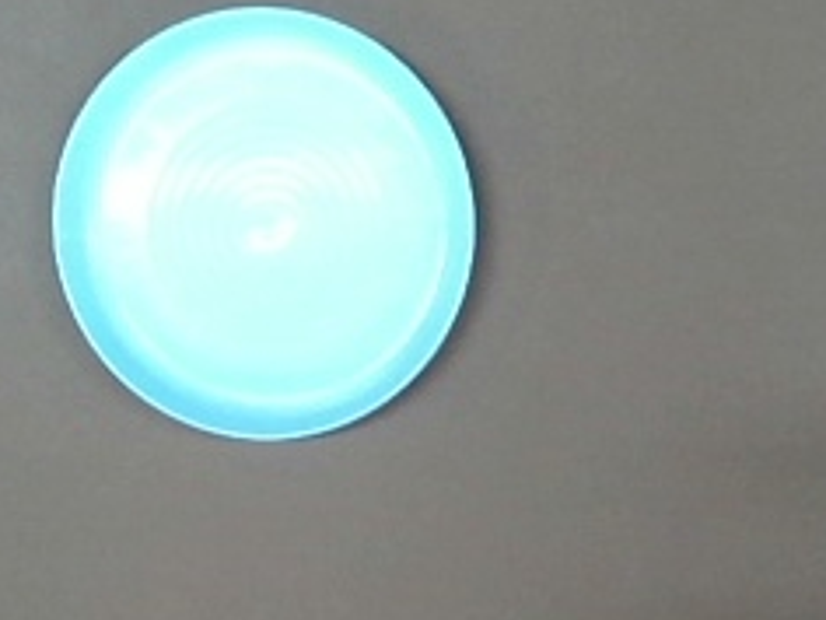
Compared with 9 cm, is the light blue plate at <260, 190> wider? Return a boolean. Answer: True
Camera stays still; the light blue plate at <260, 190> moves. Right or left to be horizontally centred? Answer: Right.
